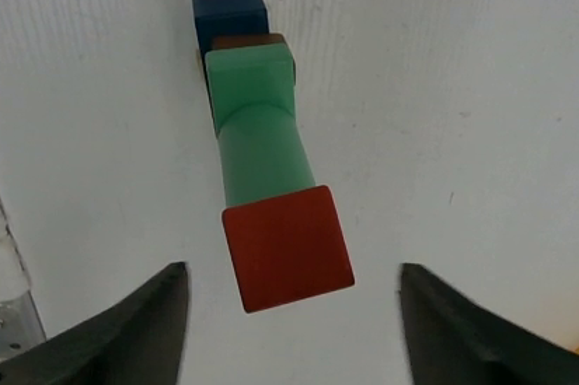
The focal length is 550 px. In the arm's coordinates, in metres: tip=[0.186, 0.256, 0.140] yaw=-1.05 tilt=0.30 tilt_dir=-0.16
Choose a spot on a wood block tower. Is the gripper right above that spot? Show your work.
Wood block tower: pixel (256, 117)
Going straight down, the gripper lands at: (299, 261)
Offset right in the image ≈ -0.004 m
Offset up in the image ≈ 0.013 m
Image right, in the arm's axes = (cos(yaw), sin(yaw)) = (cos(-1.05), sin(-1.05)) = (0.498, -0.867)
Image up, in the arm's axes = (-sin(yaw), cos(yaw)) = (0.867, 0.498)
Move = offset right × image right + offset up × image up = -0.004 × (0.498, -0.867) + 0.013 × (0.867, 0.498) = (0.009, 0.010) m
Goal = tip + move = (0.186, 0.256) + (0.009, 0.010) = (0.195, 0.266) m
Distance to move = √(0.009² + 0.010²) = 0.013 m
Lined up (within 0.02 m)? 0.013 < 0.02, so yes
